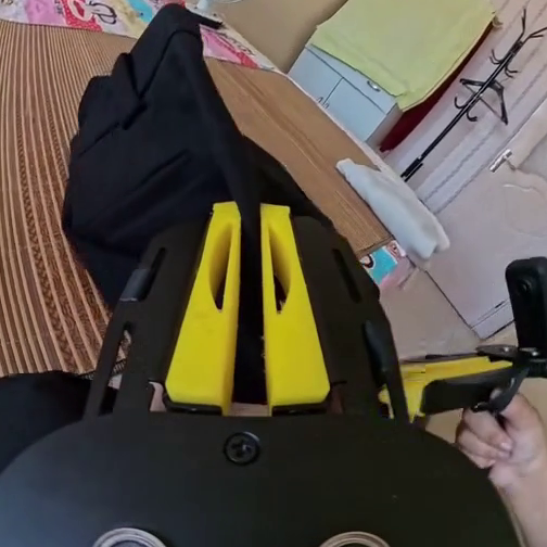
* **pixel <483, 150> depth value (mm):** 2230
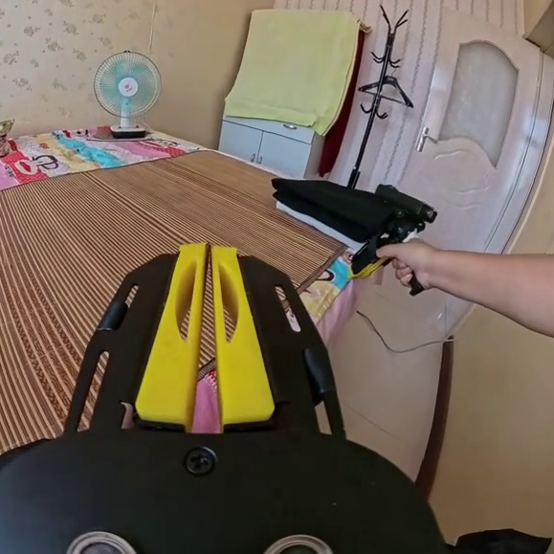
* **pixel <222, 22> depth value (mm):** 1948
